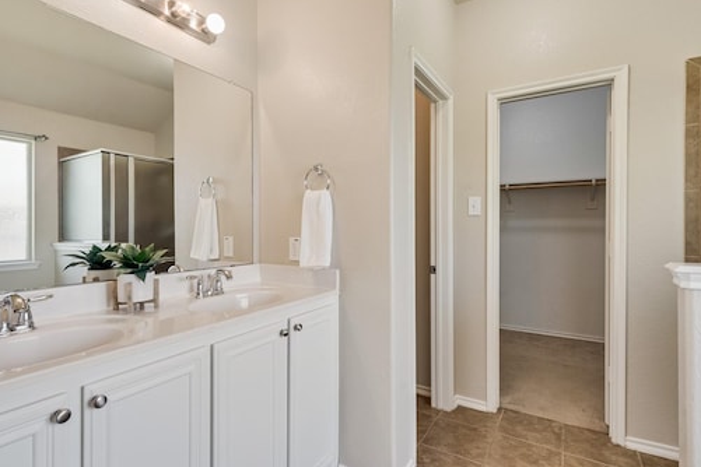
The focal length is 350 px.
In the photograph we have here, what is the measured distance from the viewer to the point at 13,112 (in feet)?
3.71

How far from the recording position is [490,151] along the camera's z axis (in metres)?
2.19

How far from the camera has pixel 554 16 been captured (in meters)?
2.04

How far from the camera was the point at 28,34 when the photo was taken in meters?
1.14

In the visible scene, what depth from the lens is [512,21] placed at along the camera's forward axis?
2.16 m

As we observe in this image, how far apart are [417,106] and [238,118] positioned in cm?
132

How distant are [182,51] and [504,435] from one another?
2.61 metres

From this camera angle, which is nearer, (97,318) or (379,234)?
(97,318)

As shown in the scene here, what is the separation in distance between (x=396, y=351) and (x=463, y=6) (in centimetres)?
223

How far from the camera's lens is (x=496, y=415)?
2.21 meters

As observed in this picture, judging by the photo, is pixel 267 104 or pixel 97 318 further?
pixel 267 104

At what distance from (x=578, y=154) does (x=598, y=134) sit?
0.77 feet

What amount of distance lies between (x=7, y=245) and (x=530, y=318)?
13.5ft

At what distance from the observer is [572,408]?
89.4 inches

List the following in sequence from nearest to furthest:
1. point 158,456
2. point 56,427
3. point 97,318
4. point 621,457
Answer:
1. point 56,427
2. point 158,456
3. point 97,318
4. point 621,457

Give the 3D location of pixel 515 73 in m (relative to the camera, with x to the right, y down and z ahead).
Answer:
(1.02, -0.99, 2.14)

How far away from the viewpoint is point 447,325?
225 cm

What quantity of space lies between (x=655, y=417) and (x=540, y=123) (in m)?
2.64

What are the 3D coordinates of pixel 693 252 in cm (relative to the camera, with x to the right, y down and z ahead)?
(170, 9, 175)

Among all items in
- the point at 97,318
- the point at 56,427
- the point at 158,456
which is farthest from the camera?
the point at 97,318

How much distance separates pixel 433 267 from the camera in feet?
7.37

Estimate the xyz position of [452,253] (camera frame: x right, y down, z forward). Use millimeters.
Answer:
(666, 131, 2284)
